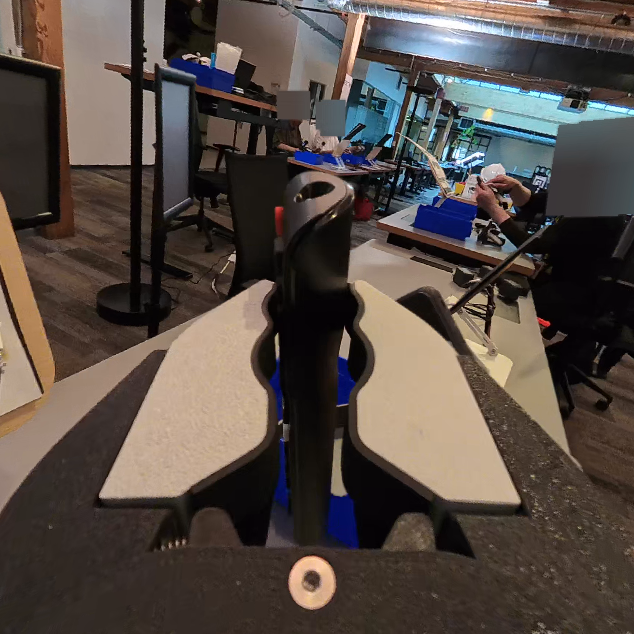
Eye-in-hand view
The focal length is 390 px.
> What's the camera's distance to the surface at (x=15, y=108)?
69.5 cm
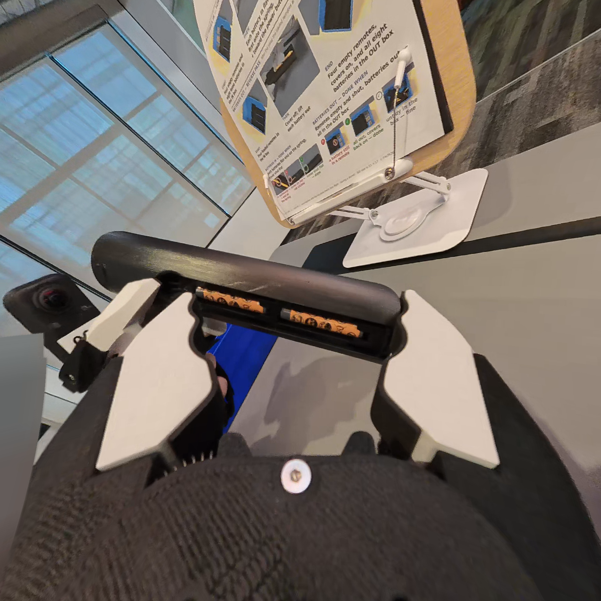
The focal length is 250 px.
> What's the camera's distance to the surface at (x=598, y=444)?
15.5 cm
